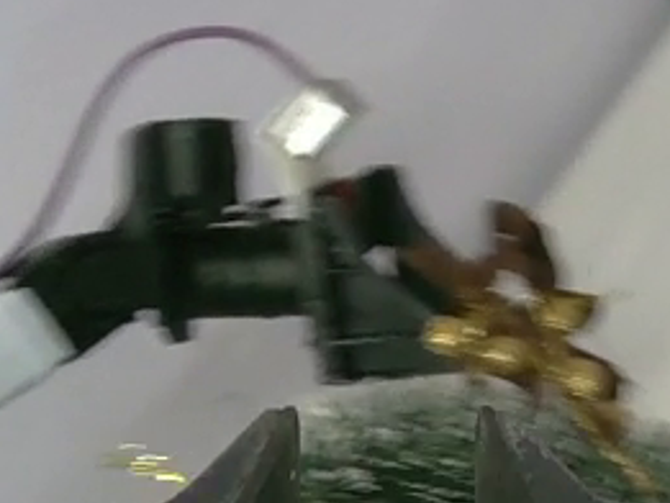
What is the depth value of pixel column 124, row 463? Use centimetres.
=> About 90.9 cm.
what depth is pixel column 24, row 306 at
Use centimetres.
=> About 55.4 cm.
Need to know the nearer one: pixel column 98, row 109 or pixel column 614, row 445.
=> Pixel column 614, row 445.
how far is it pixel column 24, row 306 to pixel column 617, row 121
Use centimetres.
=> About 62.1 cm.
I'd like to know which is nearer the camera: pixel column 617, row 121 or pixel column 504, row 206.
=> Pixel column 504, row 206.
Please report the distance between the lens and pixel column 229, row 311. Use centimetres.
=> About 60.0 cm.
